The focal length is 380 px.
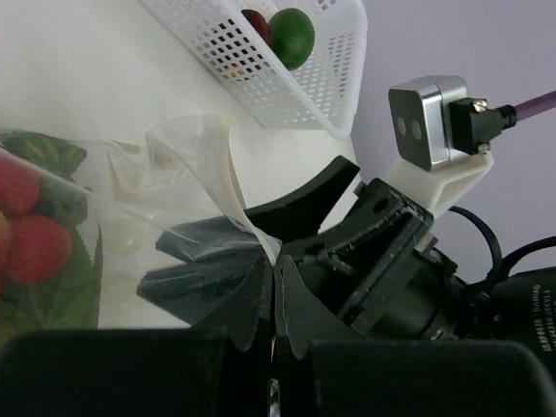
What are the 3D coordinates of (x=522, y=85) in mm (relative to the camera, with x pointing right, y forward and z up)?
(356, 554, 179)

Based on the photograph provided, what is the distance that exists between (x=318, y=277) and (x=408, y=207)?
0.164ft

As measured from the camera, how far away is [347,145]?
0.672 meters

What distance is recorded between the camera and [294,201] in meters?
0.219

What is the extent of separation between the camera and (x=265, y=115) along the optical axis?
0.461 metres

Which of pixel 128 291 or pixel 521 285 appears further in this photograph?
pixel 128 291

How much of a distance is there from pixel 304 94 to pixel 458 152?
0.770 ft

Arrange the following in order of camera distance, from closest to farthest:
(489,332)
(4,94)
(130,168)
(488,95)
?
(489,332) < (4,94) < (130,168) < (488,95)

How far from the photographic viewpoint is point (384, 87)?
0.671 meters

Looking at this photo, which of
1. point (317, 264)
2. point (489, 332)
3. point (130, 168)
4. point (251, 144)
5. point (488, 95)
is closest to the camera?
point (317, 264)

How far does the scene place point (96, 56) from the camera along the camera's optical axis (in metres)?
0.327

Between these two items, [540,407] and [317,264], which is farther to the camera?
[317,264]

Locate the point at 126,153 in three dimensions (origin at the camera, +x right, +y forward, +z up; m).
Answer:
(-0.135, 0.334, 0.049)

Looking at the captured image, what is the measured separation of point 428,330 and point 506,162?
1.660 ft

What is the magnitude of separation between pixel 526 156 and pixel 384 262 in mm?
539

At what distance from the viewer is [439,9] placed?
1.948 ft

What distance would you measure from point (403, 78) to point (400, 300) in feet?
1.826

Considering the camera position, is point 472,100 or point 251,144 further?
point 251,144

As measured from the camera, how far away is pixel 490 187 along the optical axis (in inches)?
24.03

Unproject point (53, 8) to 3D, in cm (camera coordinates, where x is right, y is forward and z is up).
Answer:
(-18.4, 30.5, 16.4)

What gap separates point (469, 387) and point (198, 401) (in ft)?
0.075

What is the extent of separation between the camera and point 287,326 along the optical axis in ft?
0.258

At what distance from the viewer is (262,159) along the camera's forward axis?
1.580ft
